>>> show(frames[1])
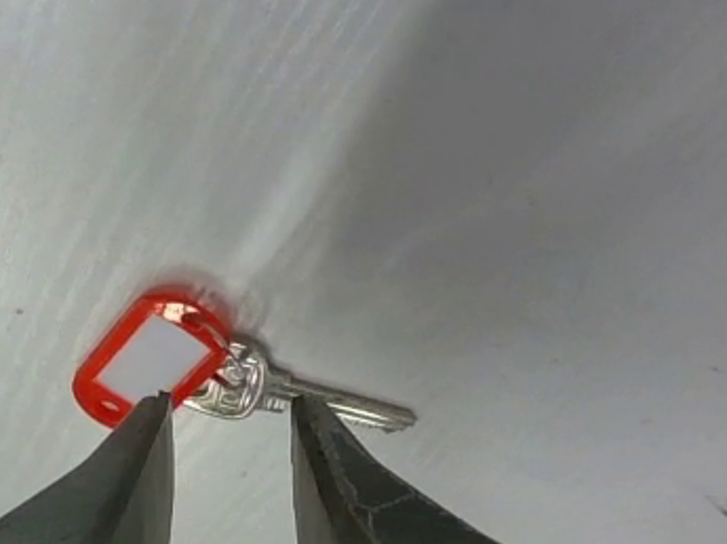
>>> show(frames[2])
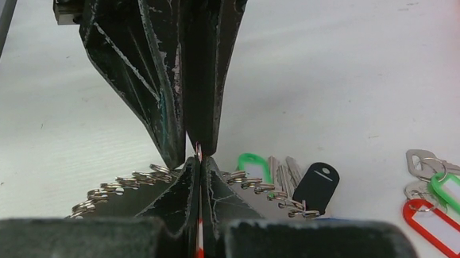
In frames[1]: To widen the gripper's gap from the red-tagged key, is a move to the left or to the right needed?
right
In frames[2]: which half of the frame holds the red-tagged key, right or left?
right
